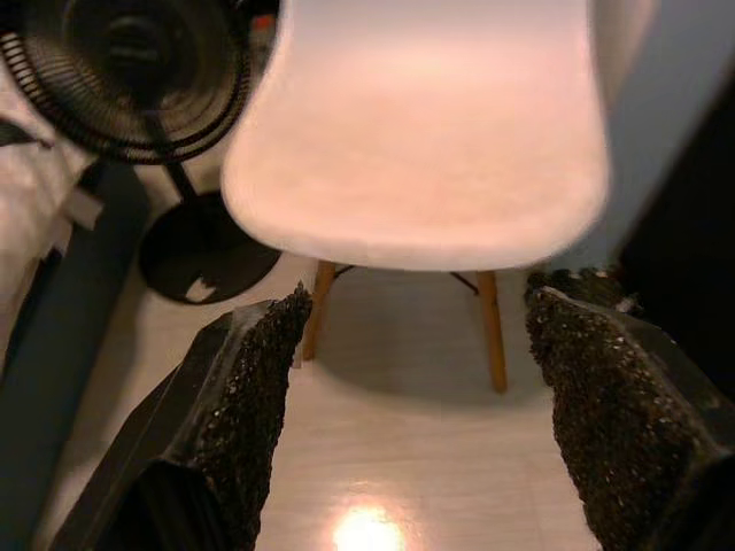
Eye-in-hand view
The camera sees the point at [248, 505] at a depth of 0.074 m.
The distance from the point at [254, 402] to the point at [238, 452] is 0.009 m.
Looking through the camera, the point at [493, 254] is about 0.488 m away.
